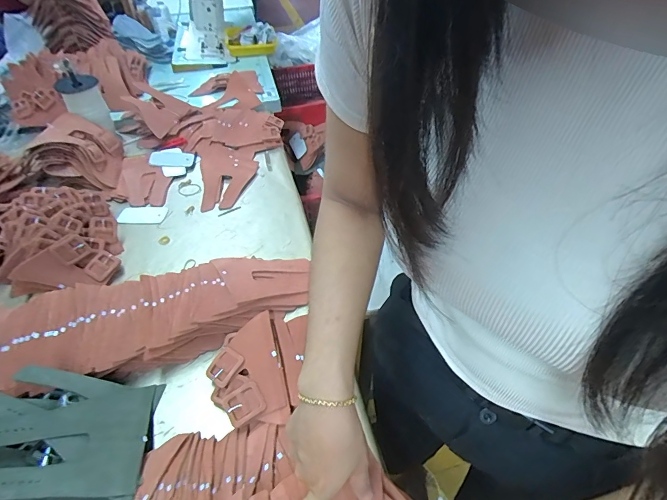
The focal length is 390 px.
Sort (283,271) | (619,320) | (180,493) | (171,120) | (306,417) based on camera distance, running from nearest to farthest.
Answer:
(619,320) < (306,417) < (180,493) < (283,271) < (171,120)

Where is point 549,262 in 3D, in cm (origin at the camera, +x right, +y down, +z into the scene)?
(11.0, 0.6, 19.4)

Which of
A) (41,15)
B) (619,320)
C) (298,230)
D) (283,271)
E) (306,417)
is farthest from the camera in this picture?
(41,15)

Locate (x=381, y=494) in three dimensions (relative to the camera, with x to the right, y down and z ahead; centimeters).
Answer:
(5.2, 26.7, 42.2)

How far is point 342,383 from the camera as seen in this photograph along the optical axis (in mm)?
341

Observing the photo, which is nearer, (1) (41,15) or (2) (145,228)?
(2) (145,228)

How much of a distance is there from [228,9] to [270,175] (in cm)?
138.4

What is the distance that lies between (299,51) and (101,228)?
1.42 m

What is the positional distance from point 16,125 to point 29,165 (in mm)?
287

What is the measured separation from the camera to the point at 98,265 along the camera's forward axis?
0.71 metres

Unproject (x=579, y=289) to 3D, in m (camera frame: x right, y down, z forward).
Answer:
(0.120, 0.019, 0.188)

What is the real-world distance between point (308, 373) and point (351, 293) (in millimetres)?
84

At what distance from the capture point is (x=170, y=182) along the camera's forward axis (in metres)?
0.91

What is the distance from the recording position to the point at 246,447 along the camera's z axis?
19.14 inches

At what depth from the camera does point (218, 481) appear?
0.44 metres

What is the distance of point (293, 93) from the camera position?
1770mm

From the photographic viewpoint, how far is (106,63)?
1.14 metres

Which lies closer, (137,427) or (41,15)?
(137,427)

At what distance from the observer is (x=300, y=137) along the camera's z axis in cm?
135.1

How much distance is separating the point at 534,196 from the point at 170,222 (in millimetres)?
788

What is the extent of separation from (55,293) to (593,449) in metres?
0.75

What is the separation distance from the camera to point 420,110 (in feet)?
0.57

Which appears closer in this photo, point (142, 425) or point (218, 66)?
point (142, 425)
